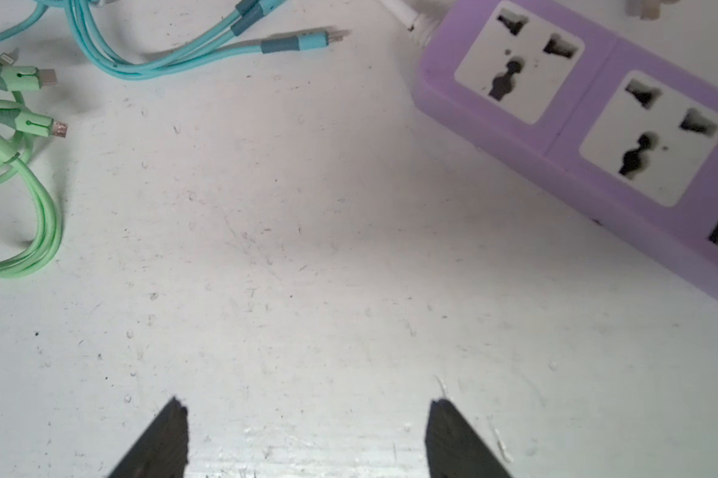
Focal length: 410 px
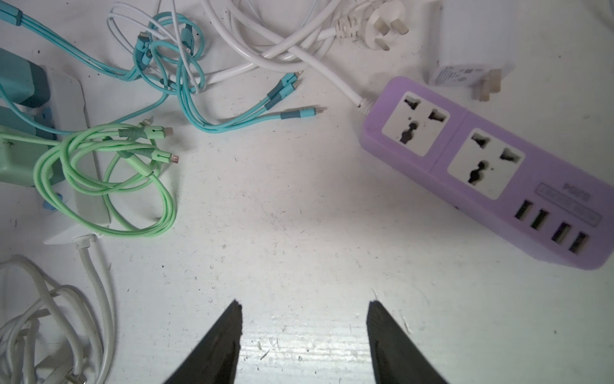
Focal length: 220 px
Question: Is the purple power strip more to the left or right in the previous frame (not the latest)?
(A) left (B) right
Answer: B

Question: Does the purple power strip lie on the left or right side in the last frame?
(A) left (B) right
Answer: B

